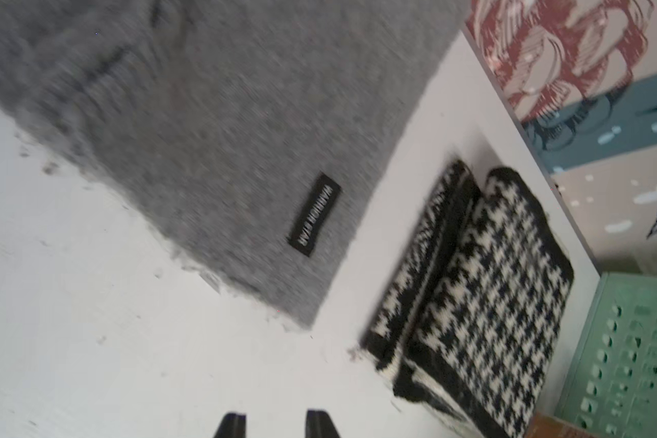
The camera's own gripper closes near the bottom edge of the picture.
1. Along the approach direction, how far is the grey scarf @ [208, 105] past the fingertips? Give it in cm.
13.2 centimetres
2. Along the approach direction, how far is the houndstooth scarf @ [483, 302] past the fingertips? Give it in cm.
16.8 centimetres
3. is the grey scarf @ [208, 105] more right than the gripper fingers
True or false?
false
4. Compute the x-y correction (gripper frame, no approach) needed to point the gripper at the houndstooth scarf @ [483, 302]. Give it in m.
right: 0.172 metres and down: 0.091 metres
